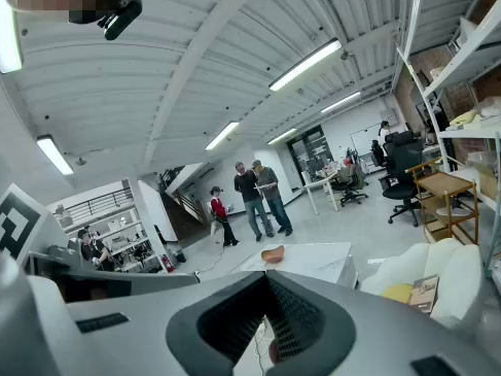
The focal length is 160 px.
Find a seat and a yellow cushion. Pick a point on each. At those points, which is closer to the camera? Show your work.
Seat: at (349, 180), depth ≈ 326.6 cm
Yellow cushion: at (399, 293), depth ≈ 68.0 cm
Compare the depths: 68.0 < 326.6
Answer: yellow cushion
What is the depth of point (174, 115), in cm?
239.6
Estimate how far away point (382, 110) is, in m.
4.178
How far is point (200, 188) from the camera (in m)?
5.711
